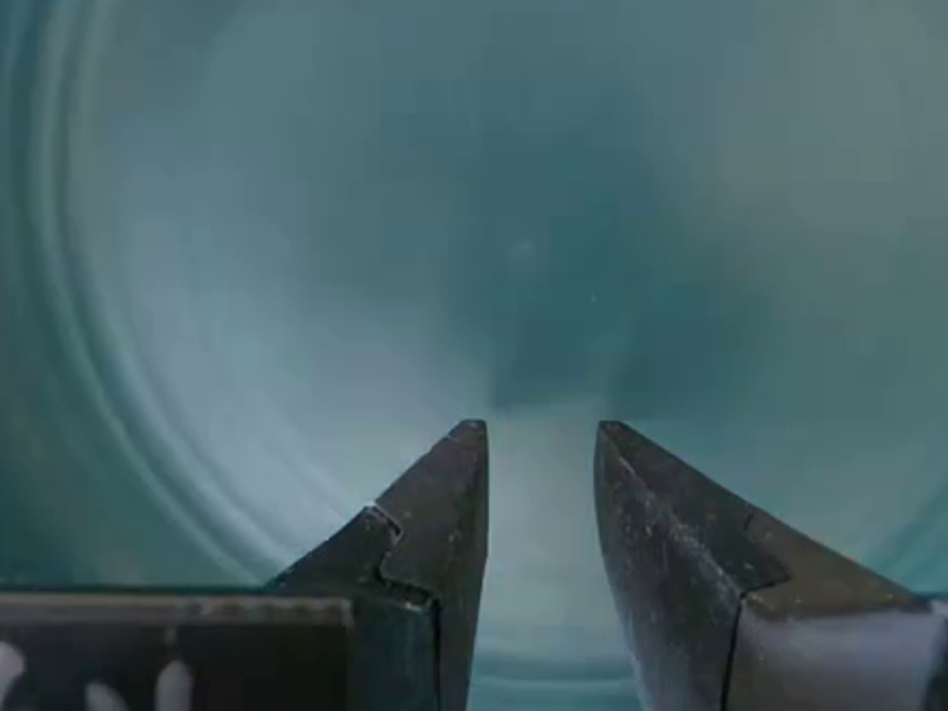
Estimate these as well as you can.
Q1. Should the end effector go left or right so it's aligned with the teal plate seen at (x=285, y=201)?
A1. left

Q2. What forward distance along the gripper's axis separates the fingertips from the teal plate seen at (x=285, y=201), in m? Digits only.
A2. 0.016

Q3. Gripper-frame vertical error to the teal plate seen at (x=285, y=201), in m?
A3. up 0.037

